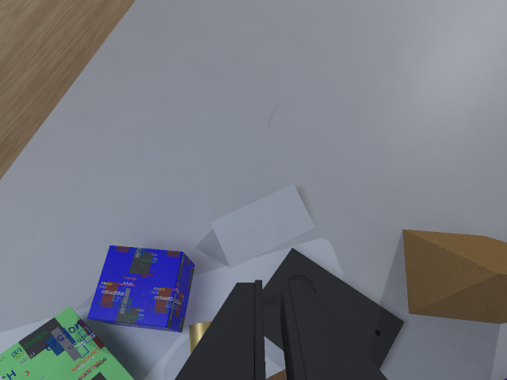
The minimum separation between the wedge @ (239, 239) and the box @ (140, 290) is 0.04 m.
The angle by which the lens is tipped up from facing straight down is 28°.
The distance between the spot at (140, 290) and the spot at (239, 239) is 0.13 m.
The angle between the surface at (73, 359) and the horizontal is 25°.
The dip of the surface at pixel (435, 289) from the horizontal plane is 90°.
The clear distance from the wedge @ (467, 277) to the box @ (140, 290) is 0.24 m.
